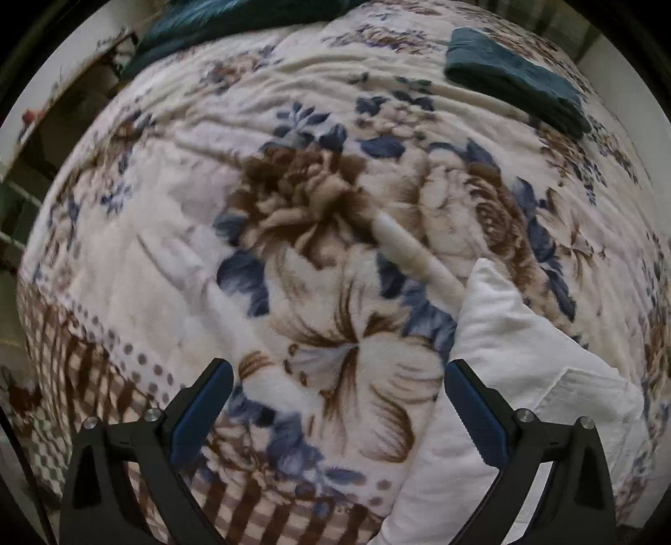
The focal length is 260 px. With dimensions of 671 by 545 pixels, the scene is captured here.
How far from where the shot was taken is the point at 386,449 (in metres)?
0.169

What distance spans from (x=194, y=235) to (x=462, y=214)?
0.890 ft

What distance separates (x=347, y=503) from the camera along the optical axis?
0.154 m

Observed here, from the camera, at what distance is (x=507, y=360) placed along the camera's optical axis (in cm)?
15.8

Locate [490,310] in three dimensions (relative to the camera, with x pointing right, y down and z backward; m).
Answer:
(0.114, 0.020, -0.169)

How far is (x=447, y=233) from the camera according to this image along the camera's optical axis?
22.1cm

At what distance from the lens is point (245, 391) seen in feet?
0.604

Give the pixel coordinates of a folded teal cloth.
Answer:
(516, 79)

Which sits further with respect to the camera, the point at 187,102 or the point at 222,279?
the point at 187,102

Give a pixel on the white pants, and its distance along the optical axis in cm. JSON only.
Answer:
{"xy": [516, 360], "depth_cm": 15.8}

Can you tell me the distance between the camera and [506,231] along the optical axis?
0.221 m

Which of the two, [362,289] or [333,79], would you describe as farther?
[333,79]

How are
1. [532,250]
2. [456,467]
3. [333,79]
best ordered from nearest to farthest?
1. [456,467]
2. [532,250]
3. [333,79]

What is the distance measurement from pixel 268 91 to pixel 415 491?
49.3cm

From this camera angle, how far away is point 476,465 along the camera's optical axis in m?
0.134

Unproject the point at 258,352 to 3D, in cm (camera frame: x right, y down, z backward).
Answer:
(-6.5, 5.5, -19.5)

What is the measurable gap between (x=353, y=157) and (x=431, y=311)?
0.175 m

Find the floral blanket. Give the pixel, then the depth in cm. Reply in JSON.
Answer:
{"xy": [293, 234], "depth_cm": 22.5}

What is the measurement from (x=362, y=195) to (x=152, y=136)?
37.4 cm

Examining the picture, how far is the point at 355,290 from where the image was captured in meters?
0.208
